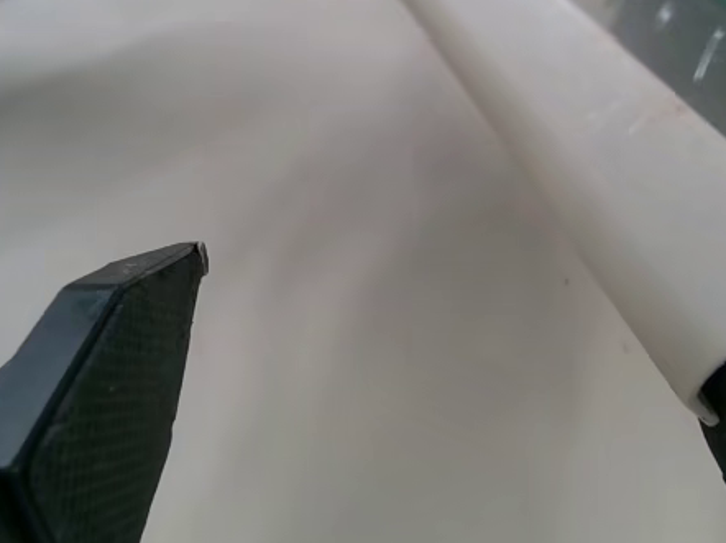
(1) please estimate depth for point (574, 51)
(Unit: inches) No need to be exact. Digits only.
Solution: 4
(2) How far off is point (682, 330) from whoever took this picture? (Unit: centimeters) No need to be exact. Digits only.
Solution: 7
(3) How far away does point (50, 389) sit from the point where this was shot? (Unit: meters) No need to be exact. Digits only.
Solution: 0.06
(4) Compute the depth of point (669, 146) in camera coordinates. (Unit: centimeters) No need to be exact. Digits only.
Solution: 8
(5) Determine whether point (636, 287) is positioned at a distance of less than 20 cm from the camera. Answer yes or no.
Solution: Yes
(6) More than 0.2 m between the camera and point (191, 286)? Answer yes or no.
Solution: No
